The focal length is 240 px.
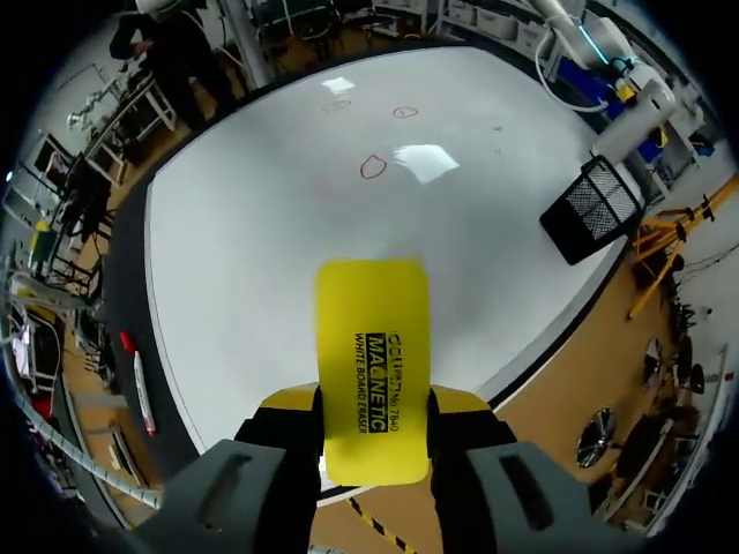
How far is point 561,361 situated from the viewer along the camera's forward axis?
21.2 centimetres

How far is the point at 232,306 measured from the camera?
22.5 cm

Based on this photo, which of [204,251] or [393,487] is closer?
[393,487]

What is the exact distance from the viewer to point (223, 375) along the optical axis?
0.675 ft

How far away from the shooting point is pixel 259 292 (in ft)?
0.747

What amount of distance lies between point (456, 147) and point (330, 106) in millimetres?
204

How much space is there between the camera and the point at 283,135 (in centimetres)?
29.1

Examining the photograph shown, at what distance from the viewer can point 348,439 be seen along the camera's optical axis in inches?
3.36

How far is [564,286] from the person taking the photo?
213 millimetres

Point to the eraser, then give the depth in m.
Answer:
(372, 335), 0.094 m

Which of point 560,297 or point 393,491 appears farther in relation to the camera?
point 560,297

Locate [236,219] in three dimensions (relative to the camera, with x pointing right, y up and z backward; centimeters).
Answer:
(-16.9, 7.6, -25.4)

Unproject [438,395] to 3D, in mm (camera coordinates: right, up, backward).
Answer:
(25, -46, -89)

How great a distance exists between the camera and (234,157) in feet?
0.944

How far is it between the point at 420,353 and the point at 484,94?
46.2 centimetres

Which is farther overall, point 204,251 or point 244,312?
point 204,251

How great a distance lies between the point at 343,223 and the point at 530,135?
330mm

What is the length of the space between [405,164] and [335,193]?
0.089 metres
